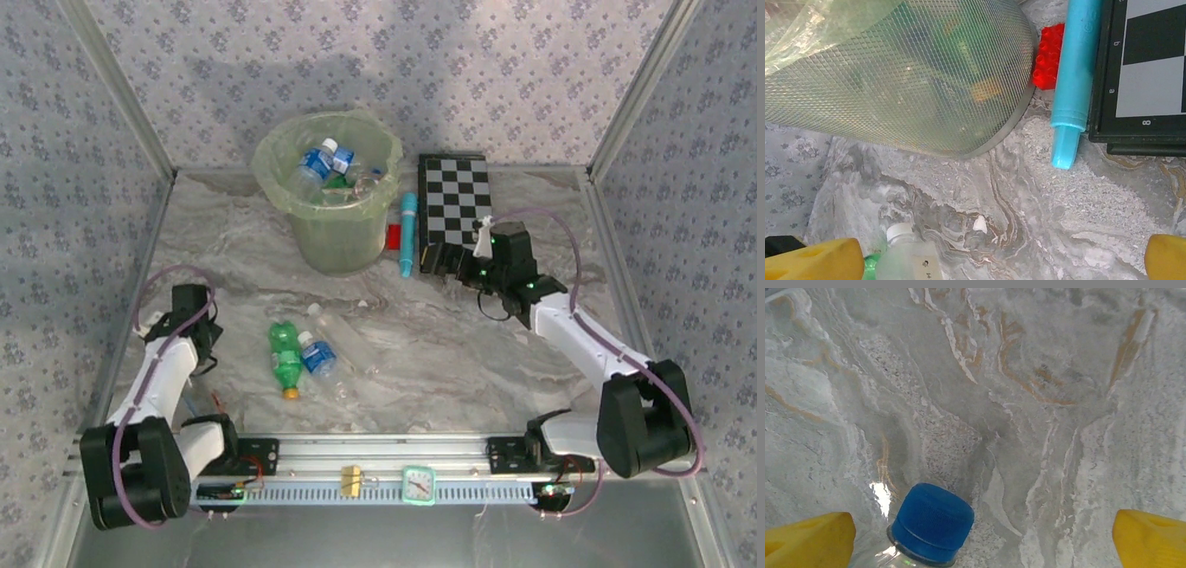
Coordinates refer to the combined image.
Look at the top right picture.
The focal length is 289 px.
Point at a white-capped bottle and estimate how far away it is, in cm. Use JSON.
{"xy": [908, 277], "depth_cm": 29.5}
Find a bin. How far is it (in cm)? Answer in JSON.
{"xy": [913, 61], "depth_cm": 20.9}
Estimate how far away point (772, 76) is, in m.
0.17
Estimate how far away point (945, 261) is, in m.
0.34
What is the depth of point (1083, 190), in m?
0.25
